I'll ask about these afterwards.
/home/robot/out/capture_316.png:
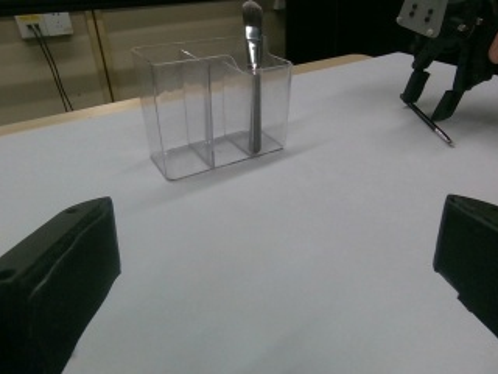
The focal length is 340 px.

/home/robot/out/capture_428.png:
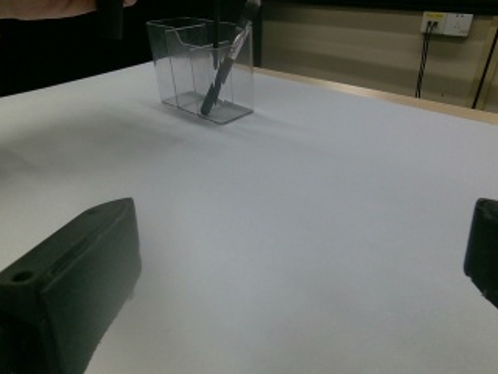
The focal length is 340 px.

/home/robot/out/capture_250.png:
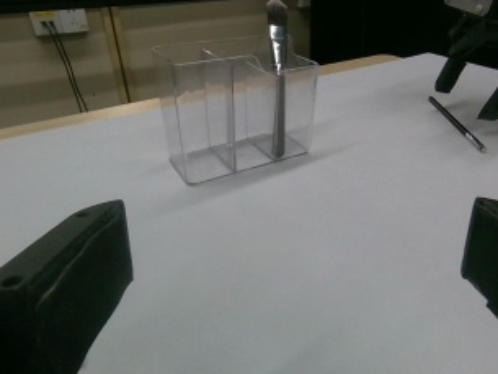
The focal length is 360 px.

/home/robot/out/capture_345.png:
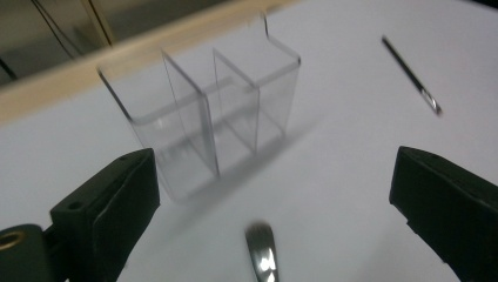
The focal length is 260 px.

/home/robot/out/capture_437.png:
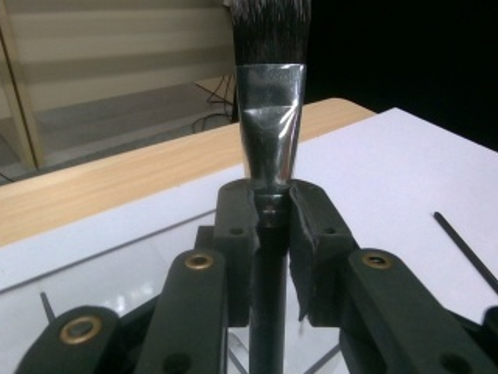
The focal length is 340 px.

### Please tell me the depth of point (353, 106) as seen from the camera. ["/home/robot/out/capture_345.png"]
28.3 cm

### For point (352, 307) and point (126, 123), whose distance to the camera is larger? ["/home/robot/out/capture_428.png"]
point (126, 123)

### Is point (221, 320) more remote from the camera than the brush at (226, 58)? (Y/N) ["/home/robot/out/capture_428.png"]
N

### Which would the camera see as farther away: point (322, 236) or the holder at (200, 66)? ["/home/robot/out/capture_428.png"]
the holder at (200, 66)

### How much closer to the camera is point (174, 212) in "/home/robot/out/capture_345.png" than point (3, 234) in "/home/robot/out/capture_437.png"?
4.3 cm

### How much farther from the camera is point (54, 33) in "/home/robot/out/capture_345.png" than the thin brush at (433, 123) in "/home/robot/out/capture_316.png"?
71.5 cm

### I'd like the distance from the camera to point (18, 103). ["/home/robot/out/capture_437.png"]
113.7 cm

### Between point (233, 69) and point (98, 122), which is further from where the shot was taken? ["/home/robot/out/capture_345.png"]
point (98, 122)

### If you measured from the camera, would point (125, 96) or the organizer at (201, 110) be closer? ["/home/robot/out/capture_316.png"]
the organizer at (201, 110)

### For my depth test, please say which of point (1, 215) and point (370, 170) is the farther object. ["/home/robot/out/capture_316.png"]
point (370, 170)

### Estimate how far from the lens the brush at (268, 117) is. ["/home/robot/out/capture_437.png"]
8.1 cm

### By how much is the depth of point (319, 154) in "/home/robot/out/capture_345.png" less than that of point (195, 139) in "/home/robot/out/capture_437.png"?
16.8 cm

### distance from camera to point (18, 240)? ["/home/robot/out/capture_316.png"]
23.2 cm

